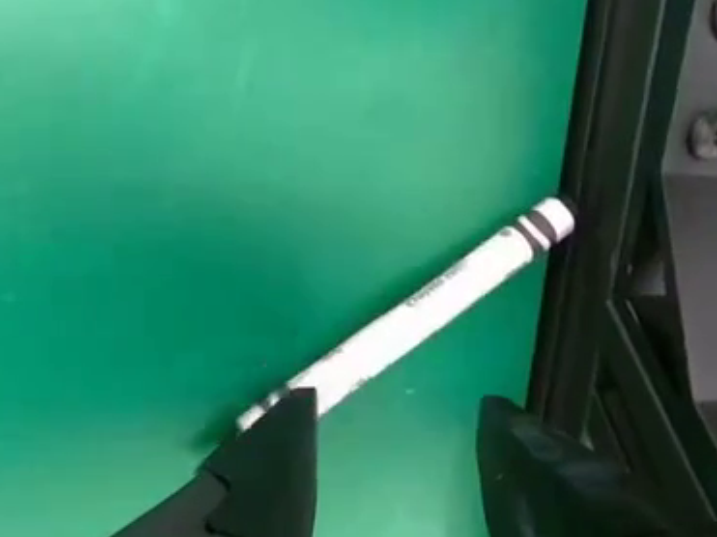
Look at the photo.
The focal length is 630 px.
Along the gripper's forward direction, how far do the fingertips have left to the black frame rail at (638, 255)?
It's 2.0 cm.
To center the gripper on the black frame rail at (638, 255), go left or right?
Hmm, right.
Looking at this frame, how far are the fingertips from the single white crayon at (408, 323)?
I'd put it at 2.0 cm.
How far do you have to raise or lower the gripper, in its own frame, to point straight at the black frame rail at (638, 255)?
I'd say 2.4 cm up.
